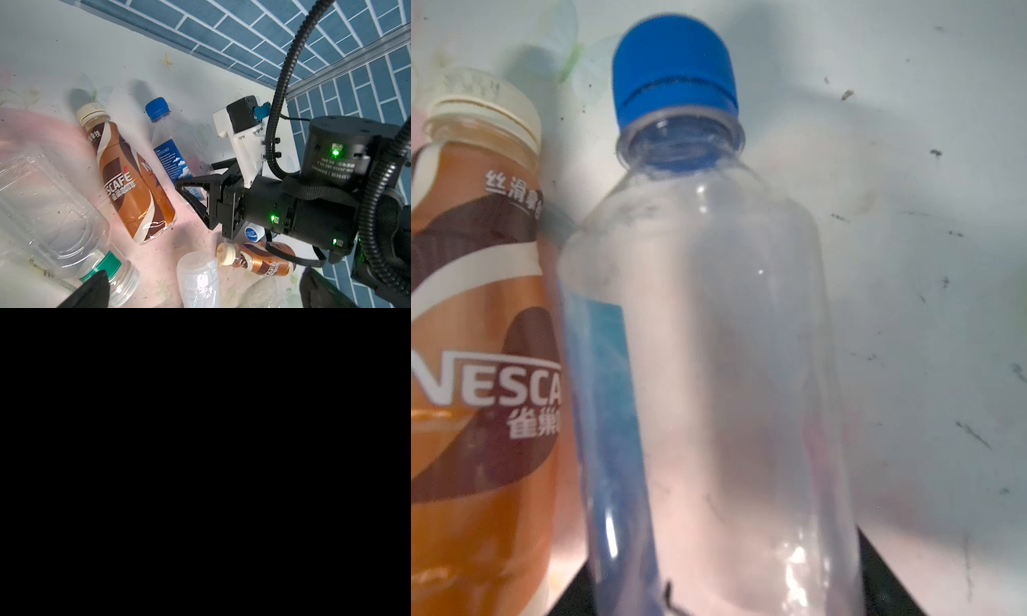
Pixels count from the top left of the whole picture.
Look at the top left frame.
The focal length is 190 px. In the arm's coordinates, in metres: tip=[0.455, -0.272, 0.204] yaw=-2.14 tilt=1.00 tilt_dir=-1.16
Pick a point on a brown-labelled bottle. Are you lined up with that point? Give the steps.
Brown-labelled bottle: pixel (131, 179)
Going straight down, the gripper lands at: (108, 254)
Offset right in the image ~ 0.013 m
Offset up in the image ~ 0.072 m
Image right, in the arm's axes = (cos(yaw), sin(yaw)) = (cos(-2.14), sin(-2.14)) = (-0.539, -0.842)
Image up, in the arm's axes = (-sin(yaw), cos(yaw)) = (0.842, -0.539)
Move = offset right * image right + offset up * image up = 0.013 * (-0.539, -0.842) + 0.072 * (0.842, -0.539) = (0.054, -0.050) m
New position = tip + move = (0.455, -0.272) + (0.054, -0.050) = (0.509, -0.322) m
Distance to move = sqrt(0.054**2 + (-0.050)**2) = 0.074 m
Lined up (within 0.02 m)? 0.074 >= 0.02, so no
